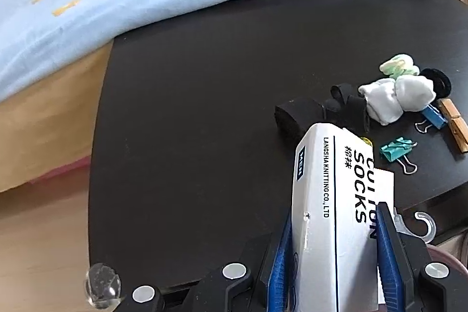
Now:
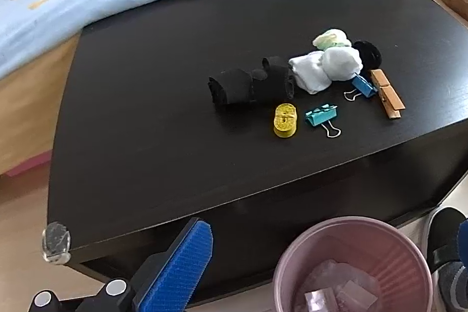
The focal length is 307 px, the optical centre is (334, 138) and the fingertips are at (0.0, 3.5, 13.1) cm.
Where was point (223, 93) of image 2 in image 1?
[295, 125]
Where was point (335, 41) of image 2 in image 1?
[403, 68]
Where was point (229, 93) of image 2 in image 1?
[302, 126]
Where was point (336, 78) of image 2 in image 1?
[408, 109]
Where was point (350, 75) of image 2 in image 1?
[423, 106]
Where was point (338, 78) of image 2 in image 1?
[411, 109]
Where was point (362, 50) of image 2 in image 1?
[435, 80]
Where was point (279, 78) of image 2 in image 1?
[359, 111]
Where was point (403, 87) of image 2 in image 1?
out of view
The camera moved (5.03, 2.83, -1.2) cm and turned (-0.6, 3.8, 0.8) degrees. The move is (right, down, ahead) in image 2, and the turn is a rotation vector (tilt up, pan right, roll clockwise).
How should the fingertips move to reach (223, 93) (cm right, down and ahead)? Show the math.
In image 1: (295, 125)
Lens distortion: too large to triangulate
Estimated depth ≈ 25.9 cm
Right of the camera ≈ -10.0 cm
Down from the camera ≈ -4.1 cm
From the fingertips = (right, down, depth) - fingertips = (-10.0, -4.1, 25.9) - (0.0, 3.5, 13.1) = (-10.0, -7.6, 12.8) cm
Would the fingertips close on that exact spot? no
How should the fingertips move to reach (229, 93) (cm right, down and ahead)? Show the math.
In image 1: (302, 126)
Lens distortion: too large to triangulate
Estimated depth ≈ 25.9 cm
Right of the camera ≈ -9.4 cm
Down from the camera ≈ -4.0 cm
From the fingertips = (right, down, depth) - fingertips = (-9.4, -4.0, 25.9) - (0.0, 3.5, 13.1) = (-9.4, -7.5, 12.8) cm
Would the fingertips close on that exact spot? no
